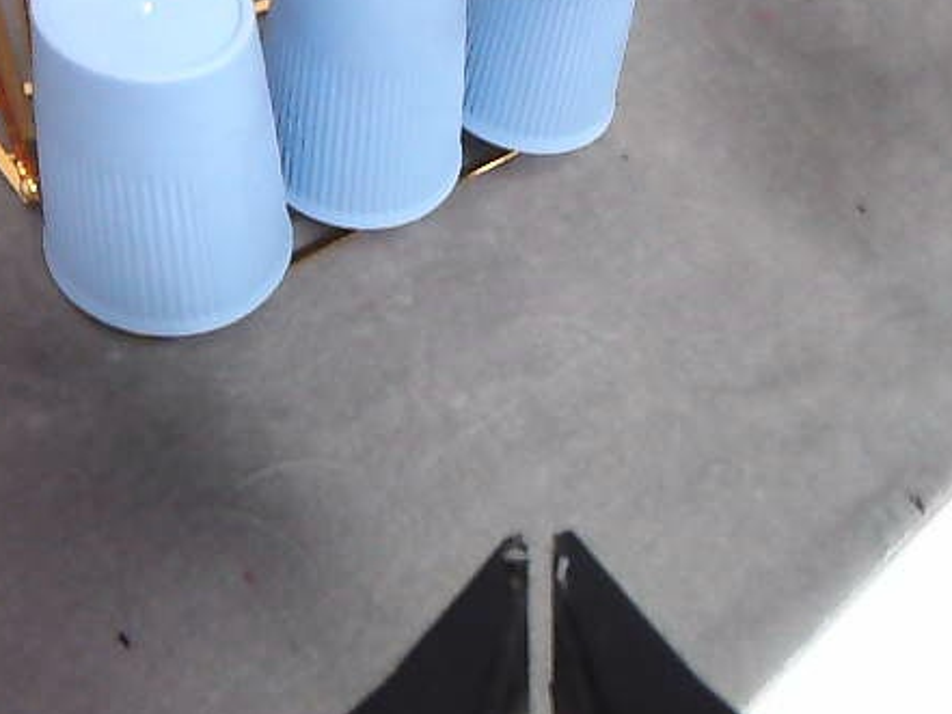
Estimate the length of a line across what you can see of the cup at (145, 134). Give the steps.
Real size ≈ 6.6 cm
Edges: (37, 141), (272, 126)
Size in pixels = √((272 - 37)² + (141 - 126)²) = 235 px
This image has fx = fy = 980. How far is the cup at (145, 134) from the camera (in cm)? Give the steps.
Distance from the camera = focal length · real size / size in pixels = 980 · 6.6 / 235 = 27.5 cm
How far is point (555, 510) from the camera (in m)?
0.387
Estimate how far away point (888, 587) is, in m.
0.407
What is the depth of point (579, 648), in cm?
9.3
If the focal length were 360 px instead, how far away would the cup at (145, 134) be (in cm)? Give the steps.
Distance from the camera = focal length · real size / size in pixels = 360 · 6.6 / 235 = 10.1 cm
